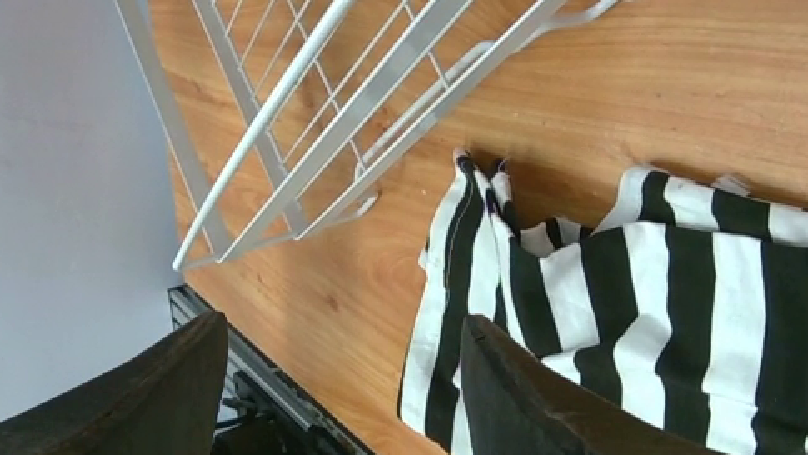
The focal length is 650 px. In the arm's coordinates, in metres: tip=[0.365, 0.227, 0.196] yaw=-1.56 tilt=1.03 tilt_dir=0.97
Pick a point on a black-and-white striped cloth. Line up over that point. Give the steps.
Black-and-white striped cloth: pixel (738, 320)
Where the gripper would land: (711, 208)
Error right in the image ≈ 0.019 m
Error up in the image ≈ -0.040 m
Image right, in the arm's axes = (cos(yaw), sin(yaw)) = (cos(-1.56), sin(-1.56)) = (0.011, -1.000)
Image up, in the arm's axes = (-sin(yaw), cos(yaw)) = (1.000, 0.011)
Move = error right × image right + error up × image up = 0.019 × (0.011, -1.000) + (-0.040) × (1.000, 0.011) = (-0.040, -0.019) m
Goal = tip + move = (0.365, 0.227) + (-0.040, -0.019) = (0.325, 0.208) m
Length of the move = √((-0.040)² + (-0.019)²) = 0.044 m
Already lined up (within 0.02 m)? 0.044 ≥ 0.02, so no
